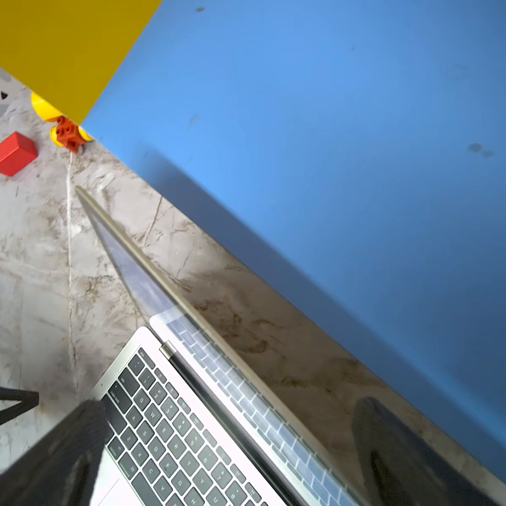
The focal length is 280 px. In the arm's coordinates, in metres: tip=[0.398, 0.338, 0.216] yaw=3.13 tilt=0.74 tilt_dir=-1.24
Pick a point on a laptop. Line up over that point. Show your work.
Laptop: at (209, 441)
Spot straight below the gripper: (291, 353)
Gap right in the picture: about -0.083 m
Gap up in the picture: about -0.080 m
Picture right, in the arm's axes = (cos(yaw), sin(yaw)) = (cos(3.13), sin(3.13)) = (-1.000, 0.012)
Picture up, in the arm's axes = (-sin(yaw), cos(yaw)) = (-0.012, -1.000)
Move = gap right * picture right + gap up * picture up = -0.083 * (-1.000, 0.012) + (-0.080) * (-0.012, -1.000) = (0.084, 0.079) m
New position = tip + move = (0.398, 0.338) + (0.084, 0.079) = (0.482, 0.417) m
Length of the move = sqrt(0.084^2 + 0.079^2) = 0.115 m
Lined up to begin with (within 0.02 m)? 0.115 >= 0.02, so no
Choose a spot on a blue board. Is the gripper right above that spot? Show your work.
Blue board: at (401, 150)
Spot straight below the gripper: (291, 353)
Gap right in the picture: about 0.072 m
Gap up in the picture: about 0.106 m
Picture right, in the arm's axes = (cos(yaw), sin(yaw)) = (cos(3.13), sin(3.13)) = (-1.000, 0.012)
Picture up, in the arm's axes = (-sin(yaw), cos(yaw)) = (-0.012, -1.000)
Move = gap right * picture right + gap up * picture up = 0.072 * (-1.000, 0.012) + 0.106 * (-0.012, -1.000) = (-0.073, -0.105) m
New position = tip + move = (0.398, 0.338) + (-0.073, -0.105) = (0.325, 0.233) m
Length of the move = sqrt((-0.073)^2 + (-0.105)^2) = 0.128 m
Lined up (within 0.02 m)? 0.128 >= 0.02, so no
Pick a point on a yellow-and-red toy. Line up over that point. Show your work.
Yellow-and-red toy: at (69, 135)
Spot straight below the gripper: (291, 353)
Gap right in the picture: about -0.273 m
Gap up in the picture: about 0.248 m
Picture right, in the arm's axes = (cos(yaw), sin(yaw)) = (cos(3.13), sin(3.13)) = (-1.000, 0.012)
Picture up, in the arm's axes = (-sin(yaw), cos(yaw)) = (-0.012, -1.000)
Move = gap right * picture right + gap up * picture up = -0.273 * (-1.000, 0.012) + 0.248 * (-0.012, -1.000) = (0.270, -0.251) m
New position = tip + move = (0.398, 0.338) + (0.270, -0.251) = (0.668, 0.087) m
Length of the move = sqrt(0.270^2 + (-0.251)^2) = 0.369 m
Lined up to begin with (within 0.02 m)? 0.369 >= 0.02, so no
